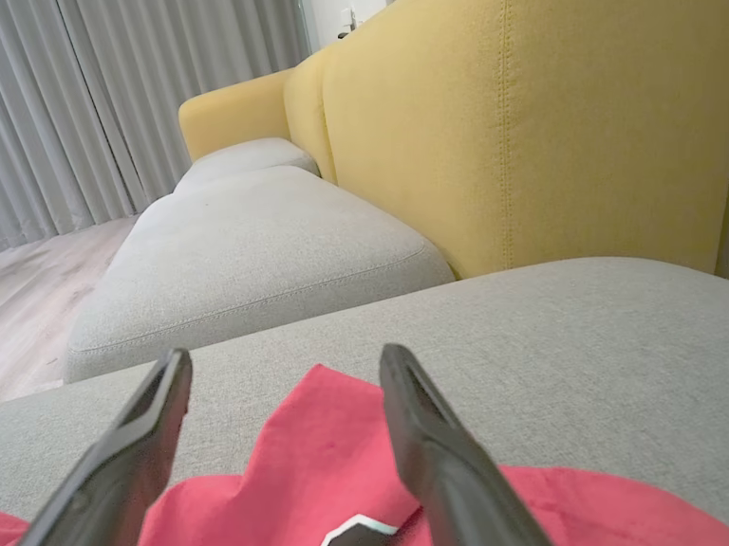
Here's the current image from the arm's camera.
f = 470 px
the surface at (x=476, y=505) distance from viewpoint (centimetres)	7
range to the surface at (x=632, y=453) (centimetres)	23
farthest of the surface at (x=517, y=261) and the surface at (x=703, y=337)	surface at (x=517, y=261)
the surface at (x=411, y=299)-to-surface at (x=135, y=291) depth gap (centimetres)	18
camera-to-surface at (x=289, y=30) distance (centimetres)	331
